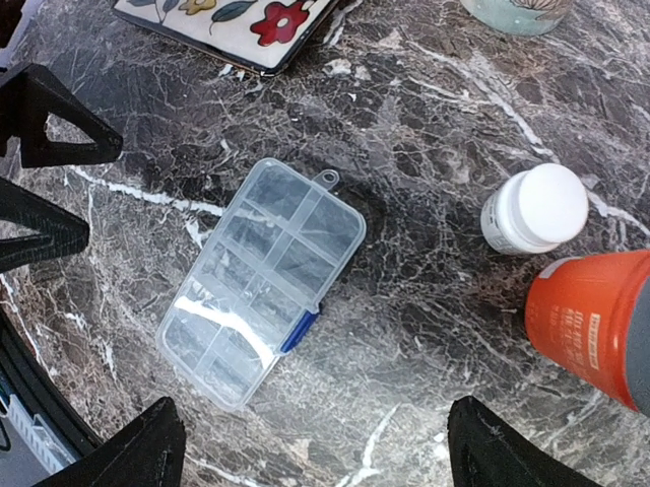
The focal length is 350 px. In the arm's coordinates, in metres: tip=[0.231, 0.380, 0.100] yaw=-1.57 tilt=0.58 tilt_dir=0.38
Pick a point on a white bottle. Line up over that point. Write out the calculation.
White bottle: at (538, 210)
Going straight down, the gripper lands at: (355, 357)
Gap right in the image ≈ 0.073 m
Gap up in the image ≈ 0.064 m
Image right, in the arm's axes = (cos(yaw), sin(yaw)) = (cos(-1.57), sin(-1.57)) = (0.001, -1.000)
Image up, in the arm's axes = (-sin(yaw), cos(yaw)) = (1.000, 0.001)
Move = gap right × image right + gap up × image up = 0.073 × (0.001, -1.000) + 0.064 × (1.000, 0.001) = (0.064, -0.073) m
Goal = tip + move = (0.231, 0.380) + (0.064, -0.073) = (0.295, 0.307) m
Distance to move = √(0.064² + (-0.073)²) = 0.097 m
Lined up to begin with (within 0.02 m)? 0.097 ≥ 0.02, so no
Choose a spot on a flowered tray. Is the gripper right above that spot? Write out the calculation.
Flowered tray: at (256, 35)
Going straight down, the gripper lands at: (355, 357)
Gap right in the image ≈ -0.053 m
Gap up in the image ≈ 0.189 m
Image right, in the arm's axes = (cos(yaw), sin(yaw)) = (cos(-1.57), sin(-1.57)) = (0.001, -1.000)
Image up, in the arm's axes = (-sin(yaw), cos(yaw)) = (1.000, 0.001)
Move = gap right × image right + gap up × image up = -0.053 × (0.001, -1.000) + 0.189 × (1.000, 0.001) = (0.189, 0.053) m
Goal = tip + move = (0.231, 0.380) + (0.189, 0.053) = (0.420, 0.433) m
Distance to move = √(0.189² + 0.053²) = 0.196 m
Lined up (within 0.02 m)? 0.196 ≥ 0.02, so no
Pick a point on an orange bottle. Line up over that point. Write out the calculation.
Orange bottle: at (587, 306)
Going straight down, the gripper lands at: (355, 357)
Gap right in the image ≈ 0.088 m
Gap up in the image ≈ 0.030 m
Image right, in the arm's axes = (cos(yaw), sin(yaw)) = (cos(-1.57), sin(-1.57)) = (0.001, -1.000)
Image up, in the arm's axes = (-sin(yaw), cos(yaw)) = (1.000, 0.001)
Move = gap right × image right + gap up × image up = 0.088 × (0.001, -1.000) + 0.030 × (1.000, 0.001) = (0.030, -0.088) m
Goal = tip + move = (0.231, 0.380) + (0.030, -0.088) = (0.261, 0.292) m
Distance to move = √(0.030² + (-0.088)²) = 0.093 m
Lined up to begin with (within 0.02 m)? 0.093 ≥ 0.02, so no
